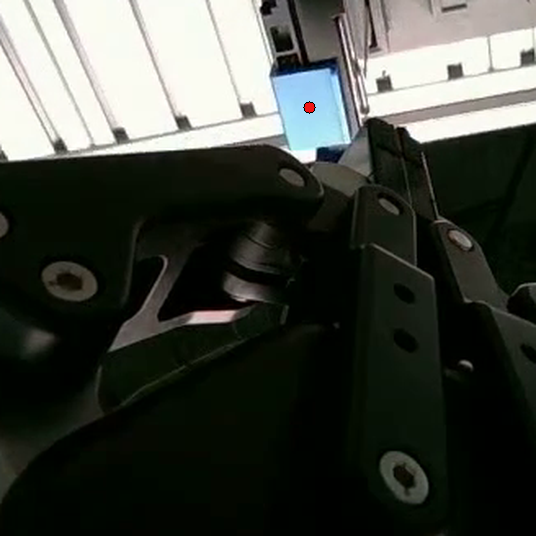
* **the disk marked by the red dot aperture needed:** 2.0 centimeters
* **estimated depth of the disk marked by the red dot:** 19.7 centimeters
